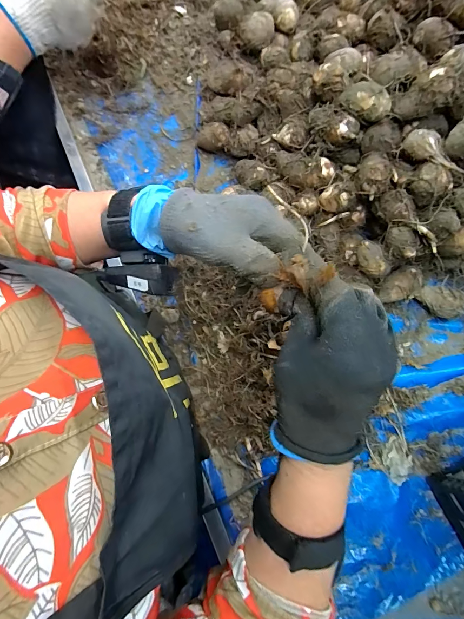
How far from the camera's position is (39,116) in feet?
1.680

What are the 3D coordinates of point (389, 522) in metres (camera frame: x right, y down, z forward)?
(0.203, 0.275, 0.417)

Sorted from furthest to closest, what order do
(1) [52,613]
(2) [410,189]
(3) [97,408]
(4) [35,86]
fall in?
(4) [35,86]
(2) [410,189]
(3) [97,408]
(1) [52,613]

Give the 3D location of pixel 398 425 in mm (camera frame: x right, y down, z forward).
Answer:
(223, 155, 431)

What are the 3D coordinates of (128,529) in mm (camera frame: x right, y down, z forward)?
(-58, 122, 180)

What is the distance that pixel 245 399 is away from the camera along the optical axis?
1.375 ft

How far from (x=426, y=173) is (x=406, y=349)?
233 millimetres

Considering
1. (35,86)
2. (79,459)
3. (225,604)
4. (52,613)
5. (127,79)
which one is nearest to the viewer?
(52,613)

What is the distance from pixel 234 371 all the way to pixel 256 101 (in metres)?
0.401

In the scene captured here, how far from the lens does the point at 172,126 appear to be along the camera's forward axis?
0.552 m

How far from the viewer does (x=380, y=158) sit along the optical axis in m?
0.413

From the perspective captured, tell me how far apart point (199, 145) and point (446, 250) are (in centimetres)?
39.6

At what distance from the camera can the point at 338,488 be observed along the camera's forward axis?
0.221 m

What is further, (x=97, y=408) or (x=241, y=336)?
(x=241, y=336)

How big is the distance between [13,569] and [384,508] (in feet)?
1.402

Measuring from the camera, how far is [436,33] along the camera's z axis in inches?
16.18

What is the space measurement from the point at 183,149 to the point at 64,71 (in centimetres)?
26.6

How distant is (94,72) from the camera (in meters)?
0.568

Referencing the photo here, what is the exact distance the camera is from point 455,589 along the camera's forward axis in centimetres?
40.5

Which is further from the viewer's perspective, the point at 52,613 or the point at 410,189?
the point at 410,189

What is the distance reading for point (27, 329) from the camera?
0.190 metres

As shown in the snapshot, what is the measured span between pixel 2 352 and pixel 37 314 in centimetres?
3.2
